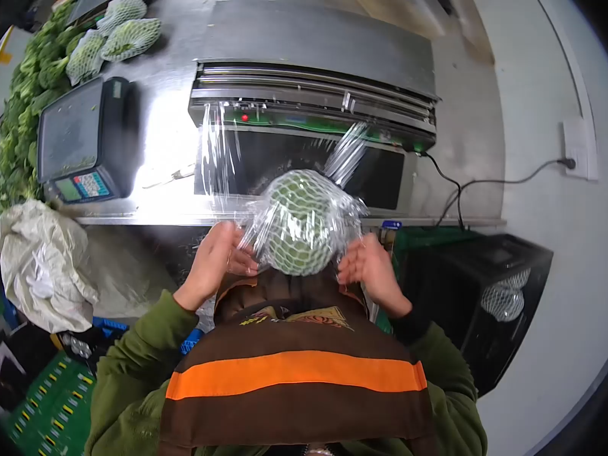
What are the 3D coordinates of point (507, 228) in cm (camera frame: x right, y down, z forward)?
(80.3, 1.1, 65.3)

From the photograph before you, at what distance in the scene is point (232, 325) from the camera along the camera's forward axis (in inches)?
9.27

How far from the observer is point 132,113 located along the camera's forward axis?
0.46 metres

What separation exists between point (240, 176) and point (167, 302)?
40.0 centimetres

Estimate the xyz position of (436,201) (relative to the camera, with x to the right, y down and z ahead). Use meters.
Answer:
(0.408, -0.077, 0.632)

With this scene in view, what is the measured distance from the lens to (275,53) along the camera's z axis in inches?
13.10

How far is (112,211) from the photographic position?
53.4 cm

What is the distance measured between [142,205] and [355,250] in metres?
0.55

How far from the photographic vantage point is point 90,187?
0.43m

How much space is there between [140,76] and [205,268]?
1.995 feet

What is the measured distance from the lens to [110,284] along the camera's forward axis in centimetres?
57.7

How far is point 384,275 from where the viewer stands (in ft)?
1.13

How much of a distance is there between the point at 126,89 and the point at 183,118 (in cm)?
22.4

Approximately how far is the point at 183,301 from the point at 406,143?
513mm

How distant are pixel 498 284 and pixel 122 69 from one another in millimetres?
1365

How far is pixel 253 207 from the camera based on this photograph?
39.1 cm

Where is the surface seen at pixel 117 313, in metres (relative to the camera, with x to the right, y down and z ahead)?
(-0.731, 0.350, 0.656)

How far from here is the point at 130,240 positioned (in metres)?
0.80
